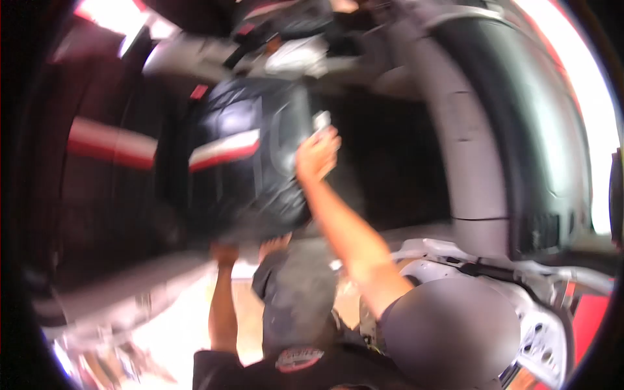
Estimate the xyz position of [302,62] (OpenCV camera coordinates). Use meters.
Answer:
(-0.049, -0.429, 0.521)

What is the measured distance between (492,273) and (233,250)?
2.408 feet

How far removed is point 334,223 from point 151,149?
51.7 cm

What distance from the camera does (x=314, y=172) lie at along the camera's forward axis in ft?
1.582

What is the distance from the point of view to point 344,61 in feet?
1.708

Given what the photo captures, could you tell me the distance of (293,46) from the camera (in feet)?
1.702

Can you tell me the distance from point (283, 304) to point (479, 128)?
0.442 metres

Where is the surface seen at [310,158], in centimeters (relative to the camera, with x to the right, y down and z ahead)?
(-1.8, -9.8, 47.9)

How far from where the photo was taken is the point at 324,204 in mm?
385

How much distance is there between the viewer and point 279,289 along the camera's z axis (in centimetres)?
25.8

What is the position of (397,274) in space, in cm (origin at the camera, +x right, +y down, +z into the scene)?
(11.7, 11.1, 26.2)

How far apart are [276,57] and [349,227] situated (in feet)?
1.928

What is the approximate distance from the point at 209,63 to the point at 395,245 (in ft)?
3.122

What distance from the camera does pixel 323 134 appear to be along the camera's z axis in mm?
488

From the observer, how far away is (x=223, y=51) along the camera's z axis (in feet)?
1.572

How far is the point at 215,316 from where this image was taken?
375 mm

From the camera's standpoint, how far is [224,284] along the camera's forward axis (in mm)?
501

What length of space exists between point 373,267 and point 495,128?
323mm
